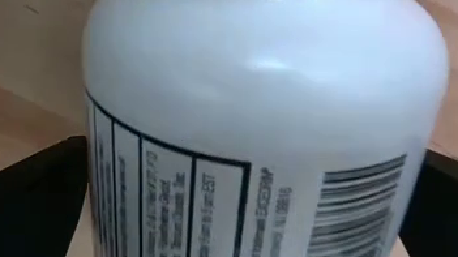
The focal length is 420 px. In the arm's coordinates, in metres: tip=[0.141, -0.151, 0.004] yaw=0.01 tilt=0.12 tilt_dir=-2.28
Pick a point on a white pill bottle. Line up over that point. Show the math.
White pill bottle: at (264, 86)
Spot straight below the gripper: (234, 150)
Offset right in the image ≈ 0.003 m
Offset up in the image ≈ 0.039 m
Image right, in the arm's axes = (cos(yaw), sin(yaw)) = (cos(0.01), sin(0.01)) = (1.000, 0.010)
Image up, in the arm's axes = (-sin(yaw), cos(yaw)) = (-0.010, 1.000)
Move = offset right · image right + offset up · image up = 0.003 · (1.000, 0.010) + 0.039 · (-0.010, 1.000) = (0.003, 0.039) m
Target = tip + move = (0.141, -0.151) + (0.003, 0.039) = (0.144, -0.112) m
Length of the move = √(0.003² + 0.039²) = 0.039 m
Lined up before the move (within 0.02 m)? 0.039 ≥ 0.02, so no
